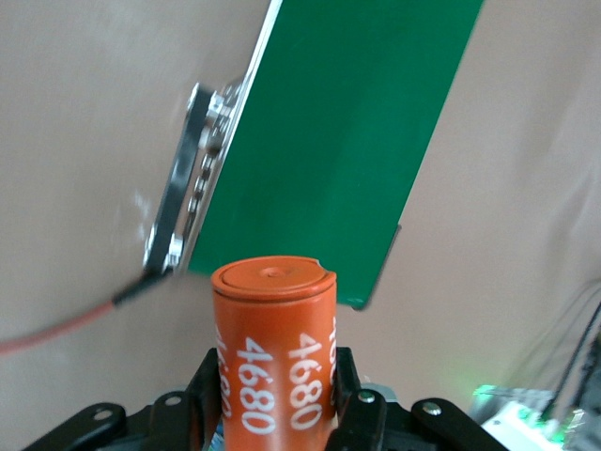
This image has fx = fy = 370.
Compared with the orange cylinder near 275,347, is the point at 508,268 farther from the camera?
yep
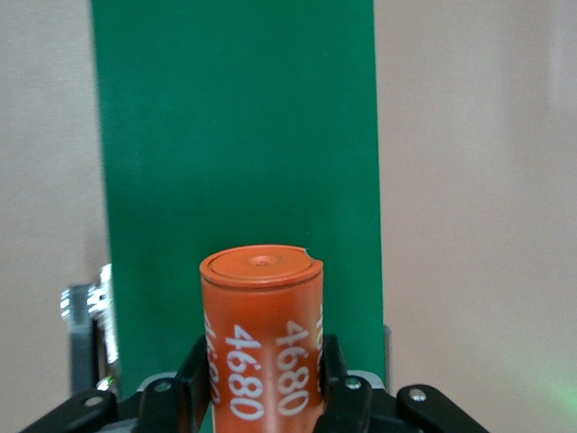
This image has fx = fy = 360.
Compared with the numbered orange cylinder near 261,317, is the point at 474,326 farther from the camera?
yep
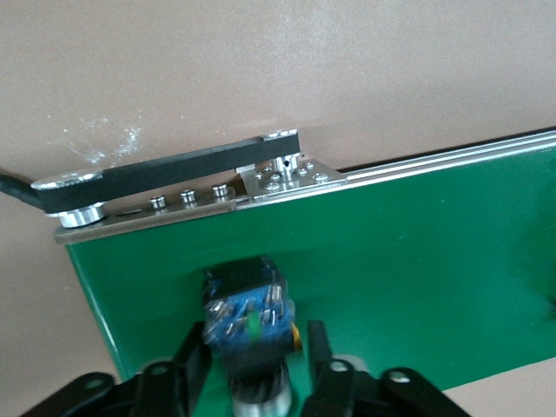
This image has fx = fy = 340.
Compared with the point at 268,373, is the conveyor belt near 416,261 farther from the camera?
yep
